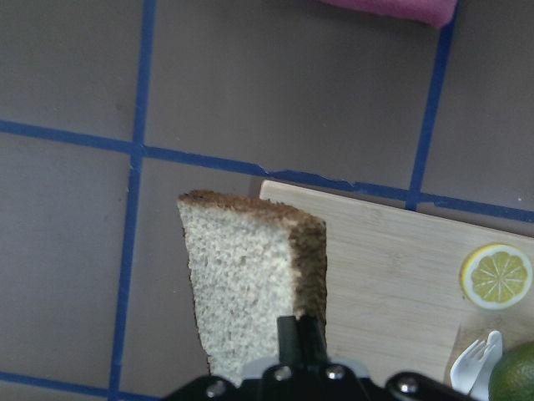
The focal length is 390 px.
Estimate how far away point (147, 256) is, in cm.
34.8
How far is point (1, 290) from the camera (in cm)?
35.7
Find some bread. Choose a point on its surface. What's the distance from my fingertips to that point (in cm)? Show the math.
Where the fingertips would meet: pixel (297, 340), depth ~ 16.0 cm
Bread: pixel (256, 251), depth ~ 16.1 cm
Forward = object depth - fingertip depth = 16.1 - 16.0 = 0.1 cm
Right of the fingertips ~ -1.7 cm
Down from the fingertips ~ -3.7 cm
Distance = sqrt(forward**2 + right**2 + down**2) = sqrt(0.1**2 + (-1.7)**2 + (-3.7)**2) = 4.1 cm
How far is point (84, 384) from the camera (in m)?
0.373
